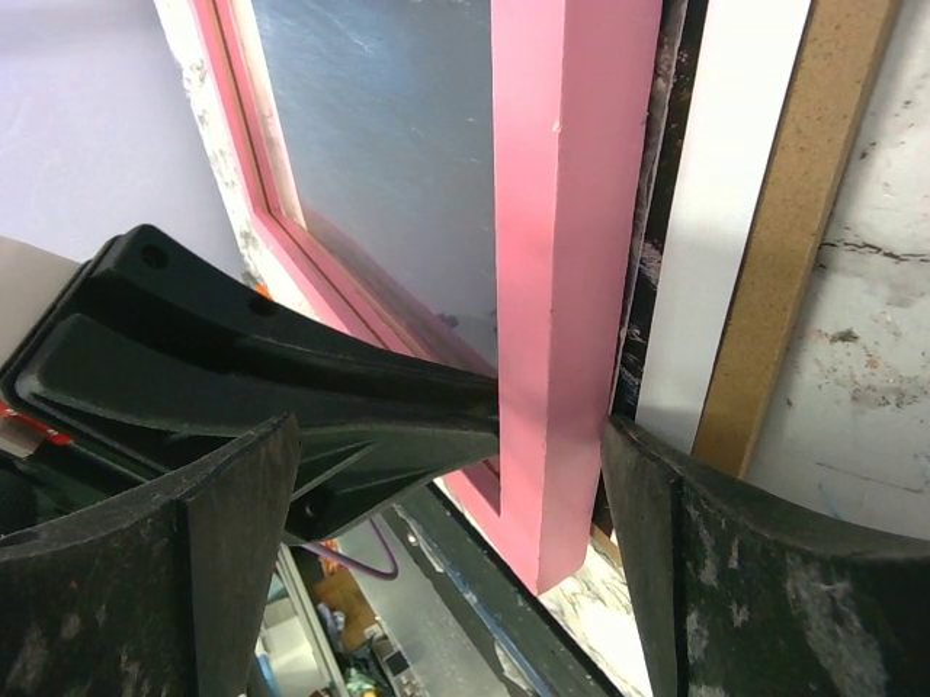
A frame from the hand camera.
the brown backing board at [844, 42] separation from fingertips: 11.1 cm
